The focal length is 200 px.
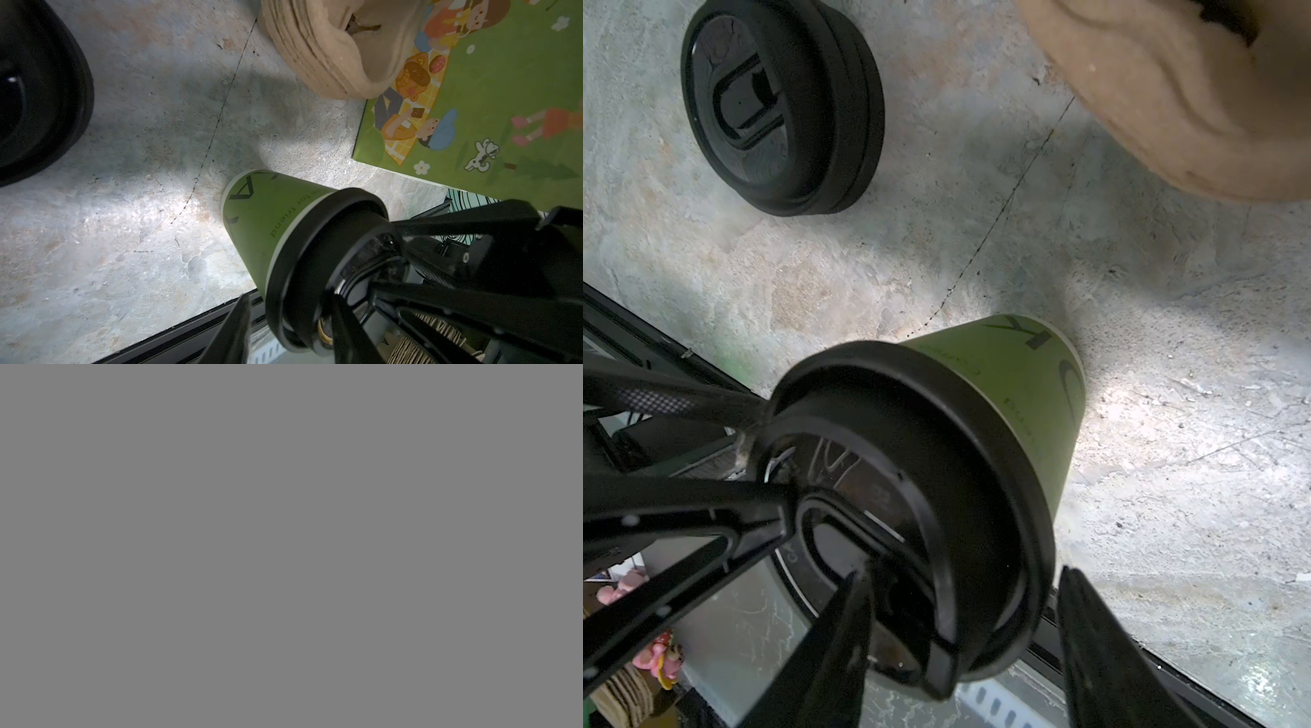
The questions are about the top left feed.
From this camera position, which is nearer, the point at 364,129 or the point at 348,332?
the point at 348,332

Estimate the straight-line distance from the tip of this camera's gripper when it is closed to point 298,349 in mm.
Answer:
23

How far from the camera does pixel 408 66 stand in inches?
8.60

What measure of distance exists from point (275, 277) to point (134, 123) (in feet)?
0.399

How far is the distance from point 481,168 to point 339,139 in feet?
0.431

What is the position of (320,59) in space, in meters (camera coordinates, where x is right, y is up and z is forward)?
(0.019, 0.067, 0.114)

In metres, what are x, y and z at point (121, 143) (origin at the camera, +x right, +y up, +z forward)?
(-0.102, 0.025, 0.125)

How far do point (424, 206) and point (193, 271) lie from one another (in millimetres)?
537

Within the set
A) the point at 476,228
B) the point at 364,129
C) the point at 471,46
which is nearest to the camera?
the point at 476,228

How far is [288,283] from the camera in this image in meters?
0.086

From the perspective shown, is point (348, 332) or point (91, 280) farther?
point (91, 280)

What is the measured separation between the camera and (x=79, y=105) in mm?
91

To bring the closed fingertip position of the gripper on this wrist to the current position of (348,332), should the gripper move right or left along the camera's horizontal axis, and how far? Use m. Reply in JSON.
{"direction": "right", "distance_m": 0.022}

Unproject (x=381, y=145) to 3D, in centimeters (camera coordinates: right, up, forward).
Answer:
(11.0, 4.5, 24.0)

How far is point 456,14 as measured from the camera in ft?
0.616

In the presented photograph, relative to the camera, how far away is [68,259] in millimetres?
126

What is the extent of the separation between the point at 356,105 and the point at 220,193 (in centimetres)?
18.6

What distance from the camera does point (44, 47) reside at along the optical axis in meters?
0.081

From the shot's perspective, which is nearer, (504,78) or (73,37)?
(73,37)

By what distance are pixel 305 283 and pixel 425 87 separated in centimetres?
22.2

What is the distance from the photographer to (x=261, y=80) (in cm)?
16.7

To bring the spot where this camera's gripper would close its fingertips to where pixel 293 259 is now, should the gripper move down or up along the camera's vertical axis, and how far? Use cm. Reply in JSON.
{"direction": "up", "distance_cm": 2.3}

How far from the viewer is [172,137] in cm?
14.0

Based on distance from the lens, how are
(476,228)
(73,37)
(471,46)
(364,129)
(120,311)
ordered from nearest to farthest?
(73,37) → (476,228) → (120,311) → (471,46) → (364,129)

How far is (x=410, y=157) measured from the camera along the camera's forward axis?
0.216 metres

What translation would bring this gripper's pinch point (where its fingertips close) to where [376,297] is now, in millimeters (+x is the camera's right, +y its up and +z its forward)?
(48, -3, 13)

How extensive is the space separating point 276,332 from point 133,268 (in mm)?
122
